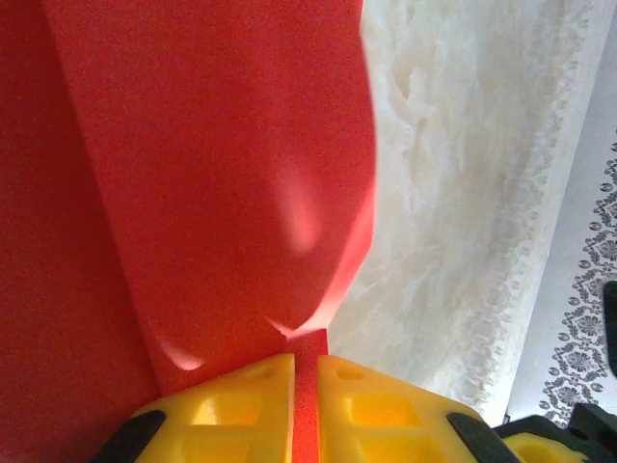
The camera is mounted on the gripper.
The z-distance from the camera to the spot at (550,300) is 59 cm.
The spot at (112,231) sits 6 cm from the camera.
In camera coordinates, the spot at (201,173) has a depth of 7 cm.
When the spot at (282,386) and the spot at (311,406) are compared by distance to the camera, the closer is the spot at (282,386).
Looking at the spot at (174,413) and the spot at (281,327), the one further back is the spot at (281,327).
